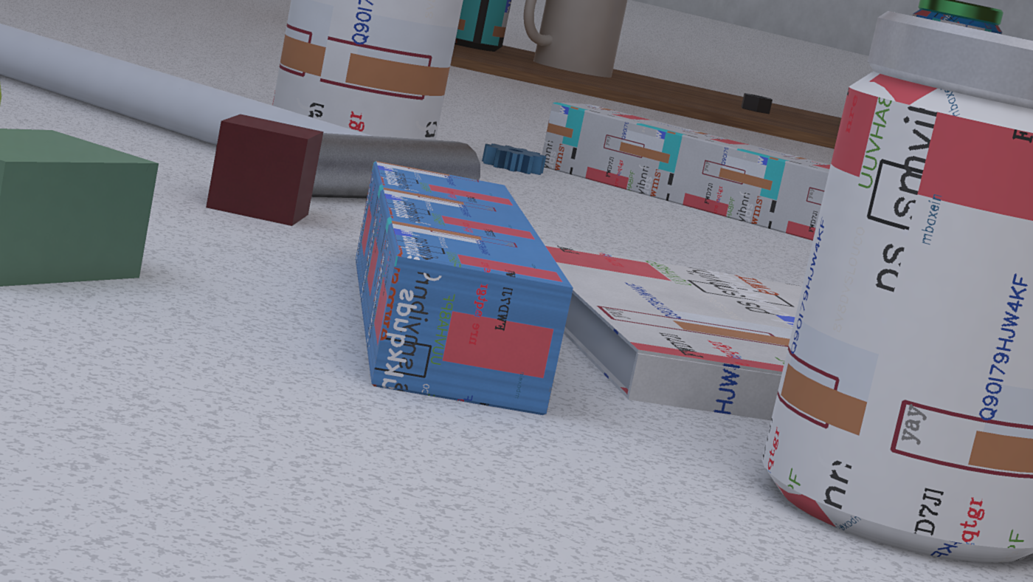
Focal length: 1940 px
Prompt: I'd like the distance from the camera to the hammer @ (214,105). (in centimeters) Digits only.
Response: 89.1

Prompt: If I'm looking through this camera, how far away is the box @ (687,167)? (in centimeters) Digits only.
Response: 104.3

Prompt: Could you figure out which of the spot at pixel (918,326) and the cube @ (264,169) is farther away?
Response: cube @ (264,169)

Prompt: From the camera, how far is the spot at pixel (399,318)? (in centimeters) Digits only.
Response: 51.2

Prompt: Which is closer to where the photo was taken from, the spot at pixel (60,27) or the spot at pixel (1030,193)?
Response: spot at pixel (1030,193)

Prompt: Estimate how far from the lens the spot at pixel (969,493) is. (in centimeters) Digits only.
Response: 45.5

